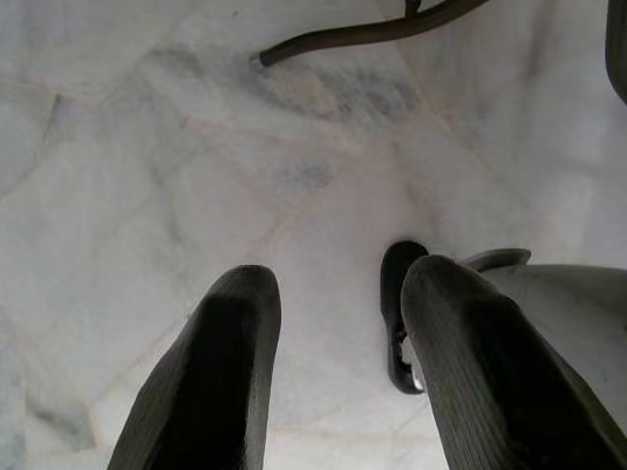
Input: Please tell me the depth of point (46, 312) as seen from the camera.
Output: 695 mm
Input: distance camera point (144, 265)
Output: 687 mm
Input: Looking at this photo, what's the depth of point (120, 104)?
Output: 707 mm
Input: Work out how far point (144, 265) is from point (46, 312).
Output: 168 mm
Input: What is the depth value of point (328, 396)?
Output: 655 mm
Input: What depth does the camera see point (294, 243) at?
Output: 669 mm
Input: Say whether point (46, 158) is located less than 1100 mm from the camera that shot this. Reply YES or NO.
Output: YES
